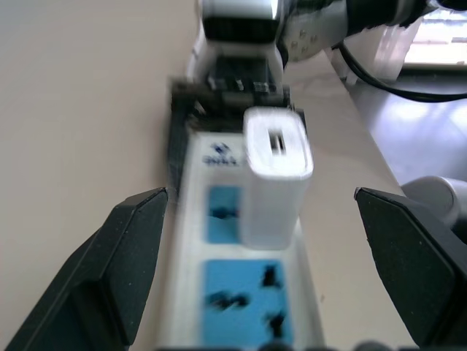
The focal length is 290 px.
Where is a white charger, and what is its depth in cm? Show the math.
Position in the image: (279, 160)
Edge pixels: (245, 177), (309, 180)
Apparent size = √((309 - 245)² + (180 - 177)²) = 64 px
Actual size ≈ 2.4 cm
Distance = focal length × actual size / apparent size = 290 × 2.4 / 64 = 10.9 cm
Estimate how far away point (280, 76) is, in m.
0.22
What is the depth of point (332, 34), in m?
0.26
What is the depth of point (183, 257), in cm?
13.1
